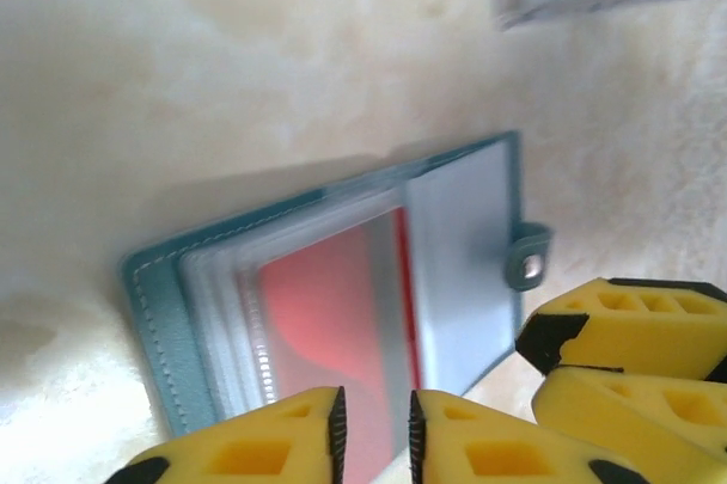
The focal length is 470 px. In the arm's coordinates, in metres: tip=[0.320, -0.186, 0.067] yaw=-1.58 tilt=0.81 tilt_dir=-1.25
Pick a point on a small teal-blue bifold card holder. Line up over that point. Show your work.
Small teal-blue bifold card holder: at (157, 308)
Going straight down, the gripper lands at: (279, 353)
Gap right in the image ≈ -0.025 m
Gap up in the image ≈ 0.015 m
Image right, in the arm's axes = (cos(yaw), sin(yaw)) = (cos(-1.58), sin(-1.58)) = (-0.009, -1.000)
Image up, in the arm's axes = (-sin(yaw), cos(yaw)) = (1.000, -0.009)
Move = gap right × image right + gap up × image up = -0.025 × (-0.009, -1.000) + 0.015 × (1.000, -0.009) = (0.015, 0.025) m
New position = tip + move = (0.320, -0.186) + (0.015, 0.025) = (0.335, -0.161) m
Distance to move = √(0.015² + 0.025²) = 0.029 m
Lined up to begin with (within 0.02 m)? 0.029 ≥ 0.02, so no
